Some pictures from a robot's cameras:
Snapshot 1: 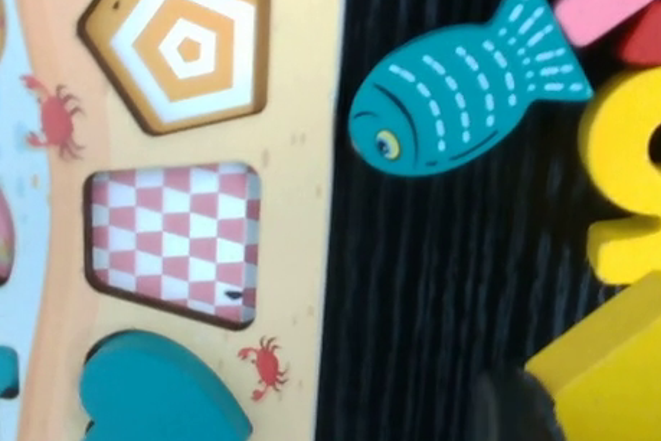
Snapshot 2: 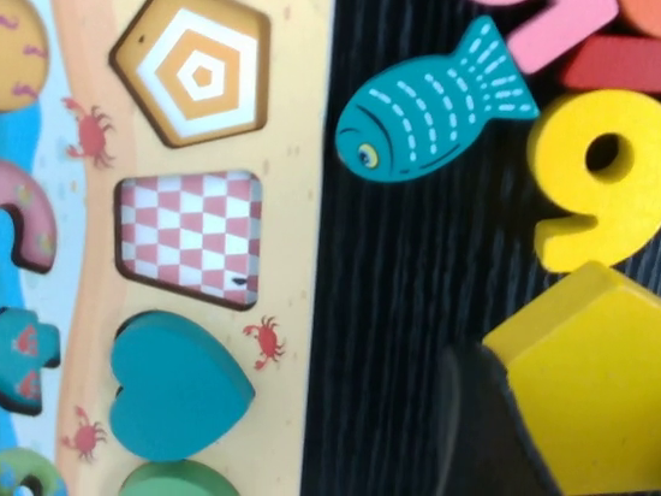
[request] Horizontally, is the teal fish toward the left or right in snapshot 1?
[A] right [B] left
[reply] [A]
